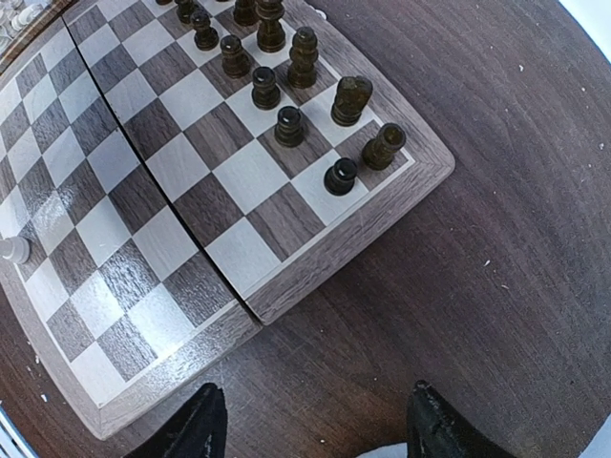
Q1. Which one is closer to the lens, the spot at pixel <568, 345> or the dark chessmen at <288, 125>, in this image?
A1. the dark chessmen at <288, 125>

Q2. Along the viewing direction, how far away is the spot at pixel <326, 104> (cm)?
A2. about 17.4 cm

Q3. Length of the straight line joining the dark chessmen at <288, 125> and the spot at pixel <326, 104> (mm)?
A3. about 40 mm

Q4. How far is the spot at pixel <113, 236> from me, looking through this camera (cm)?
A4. about 16.0 cm

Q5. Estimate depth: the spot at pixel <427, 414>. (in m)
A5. about 0.073 m

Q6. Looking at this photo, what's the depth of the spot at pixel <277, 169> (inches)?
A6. about 6.6 in

